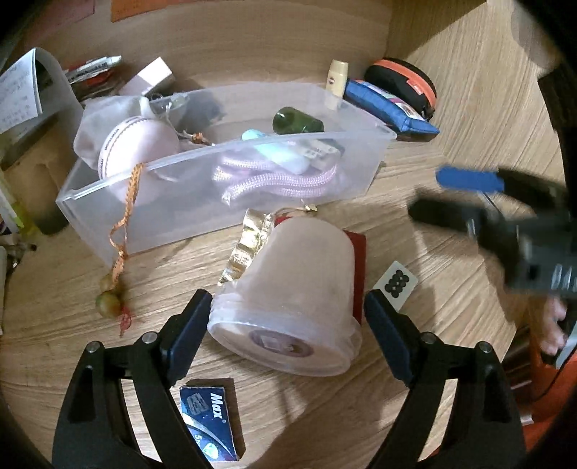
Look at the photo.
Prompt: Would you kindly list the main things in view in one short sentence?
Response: A clear plastic bin of assorted items, a pale rounded object between dark gripper fingers, a domino-like tile, a small blue packet, a cord with a charm, and a black and orange case are on a wooden table.

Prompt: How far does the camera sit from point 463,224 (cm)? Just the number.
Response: 8.0

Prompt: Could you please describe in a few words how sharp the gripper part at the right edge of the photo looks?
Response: Blurry and out of focus.

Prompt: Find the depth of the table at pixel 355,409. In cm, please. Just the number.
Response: 9.5

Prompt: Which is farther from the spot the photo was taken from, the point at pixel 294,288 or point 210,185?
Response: point 210,185

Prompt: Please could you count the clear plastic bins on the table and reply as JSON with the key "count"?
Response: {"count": 1}

